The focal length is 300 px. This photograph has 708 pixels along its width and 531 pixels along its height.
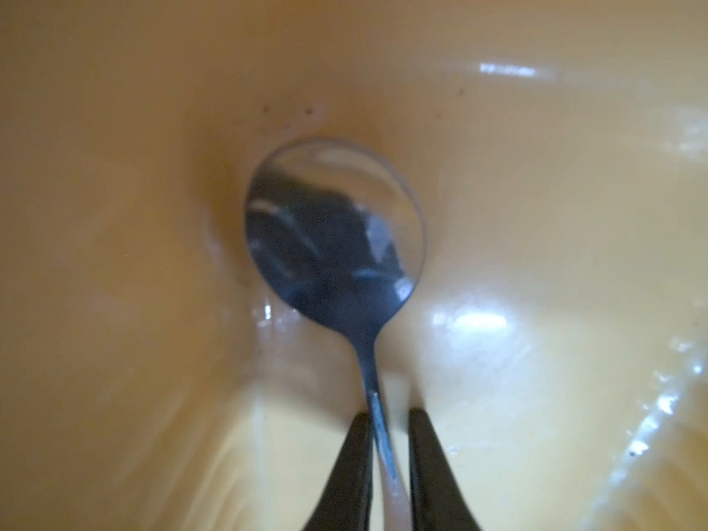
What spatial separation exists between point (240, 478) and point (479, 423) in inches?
3.11

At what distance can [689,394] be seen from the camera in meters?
0.079

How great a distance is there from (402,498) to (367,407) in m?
0.042

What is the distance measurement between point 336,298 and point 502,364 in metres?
0.051

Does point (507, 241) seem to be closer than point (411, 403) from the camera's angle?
Yes

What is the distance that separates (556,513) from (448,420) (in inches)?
2.97

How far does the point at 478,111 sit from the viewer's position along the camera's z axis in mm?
54

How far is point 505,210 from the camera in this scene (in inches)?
2.46

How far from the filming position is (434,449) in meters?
0.075

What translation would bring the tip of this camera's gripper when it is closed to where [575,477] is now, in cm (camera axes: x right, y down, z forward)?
(7.3, 2.4, 0.9)

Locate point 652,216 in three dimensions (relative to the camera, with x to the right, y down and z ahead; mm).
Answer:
(69, -11, 62)

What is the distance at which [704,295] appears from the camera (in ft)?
0.221

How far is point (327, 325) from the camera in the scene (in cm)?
7.5

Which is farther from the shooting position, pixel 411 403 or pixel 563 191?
pixel 411 403

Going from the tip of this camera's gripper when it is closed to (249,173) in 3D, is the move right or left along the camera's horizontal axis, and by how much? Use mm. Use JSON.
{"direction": "left", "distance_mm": 30}

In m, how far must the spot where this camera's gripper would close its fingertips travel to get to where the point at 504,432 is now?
0.040

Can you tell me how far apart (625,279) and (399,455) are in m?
0.081

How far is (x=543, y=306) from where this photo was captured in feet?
0.236

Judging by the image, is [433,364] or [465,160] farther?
[433,364]

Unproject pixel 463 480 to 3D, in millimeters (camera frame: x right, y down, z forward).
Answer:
(40, 73, 105)

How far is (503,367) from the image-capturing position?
0.081 meters

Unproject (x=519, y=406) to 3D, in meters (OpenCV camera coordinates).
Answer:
(0.051, 0.041, 0.088)

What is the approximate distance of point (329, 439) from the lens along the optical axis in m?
0.098

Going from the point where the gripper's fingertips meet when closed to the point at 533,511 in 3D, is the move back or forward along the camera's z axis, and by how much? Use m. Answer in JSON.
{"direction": "forward", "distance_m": 0.020}

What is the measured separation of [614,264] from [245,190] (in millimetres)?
88
